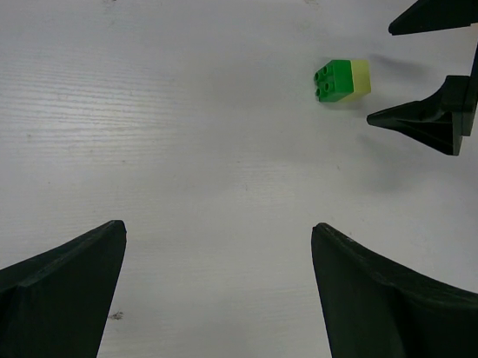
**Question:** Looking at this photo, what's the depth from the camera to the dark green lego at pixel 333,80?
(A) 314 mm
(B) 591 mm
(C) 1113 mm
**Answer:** (A) 314 mm

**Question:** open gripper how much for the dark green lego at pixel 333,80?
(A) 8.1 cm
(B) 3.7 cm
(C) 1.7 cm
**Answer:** (B) 3.7 cm

